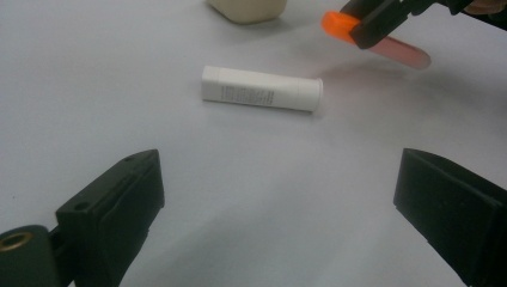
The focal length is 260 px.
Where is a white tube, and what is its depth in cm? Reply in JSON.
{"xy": [231, 86], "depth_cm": 18.7}
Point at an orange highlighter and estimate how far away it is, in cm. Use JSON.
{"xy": [338, 23], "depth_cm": 20.4}
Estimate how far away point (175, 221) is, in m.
0.134
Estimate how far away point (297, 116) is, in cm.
20.3
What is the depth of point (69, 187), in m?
0.136
